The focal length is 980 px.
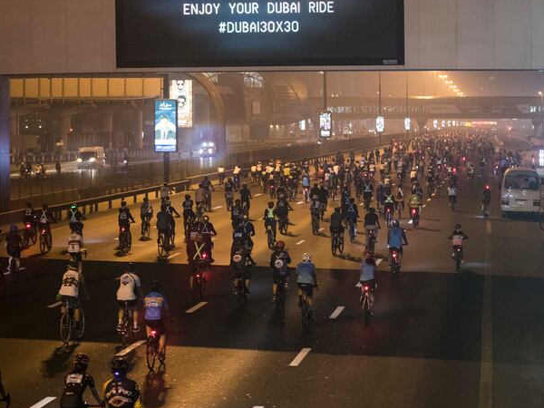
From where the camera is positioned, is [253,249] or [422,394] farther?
[253,249]

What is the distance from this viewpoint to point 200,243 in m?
23.4

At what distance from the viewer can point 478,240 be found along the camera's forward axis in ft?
119

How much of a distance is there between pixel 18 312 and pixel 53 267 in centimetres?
716

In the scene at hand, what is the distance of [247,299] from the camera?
75.9 ft

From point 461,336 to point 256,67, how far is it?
11016 mm

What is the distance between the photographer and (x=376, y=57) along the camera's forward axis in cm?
2657

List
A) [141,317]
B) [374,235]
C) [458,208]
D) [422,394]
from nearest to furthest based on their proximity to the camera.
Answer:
[422,394] → [141,317] → [374,235] → [458,208]

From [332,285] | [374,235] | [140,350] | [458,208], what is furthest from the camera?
[458,208]

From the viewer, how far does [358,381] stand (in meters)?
15.2

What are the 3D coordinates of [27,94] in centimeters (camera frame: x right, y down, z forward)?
(-1928, -862, 7713)

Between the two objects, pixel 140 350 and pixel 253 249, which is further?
pixel 253 249

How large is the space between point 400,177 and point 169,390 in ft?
144

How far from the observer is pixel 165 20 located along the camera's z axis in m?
27.0

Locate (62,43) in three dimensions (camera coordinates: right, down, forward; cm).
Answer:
(-630, -481, 2937)

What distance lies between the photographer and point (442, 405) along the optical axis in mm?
13722

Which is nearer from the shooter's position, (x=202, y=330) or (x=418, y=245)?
(x=202, y=330)

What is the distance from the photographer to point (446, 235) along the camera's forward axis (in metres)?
37.8

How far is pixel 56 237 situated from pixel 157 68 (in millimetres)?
12377

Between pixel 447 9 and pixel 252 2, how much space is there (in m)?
5.63

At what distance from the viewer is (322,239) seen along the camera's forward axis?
118 ft

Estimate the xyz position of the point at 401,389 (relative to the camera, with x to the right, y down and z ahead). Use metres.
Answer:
(1.93, 2.77, 14.70)

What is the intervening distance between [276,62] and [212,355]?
1160cm
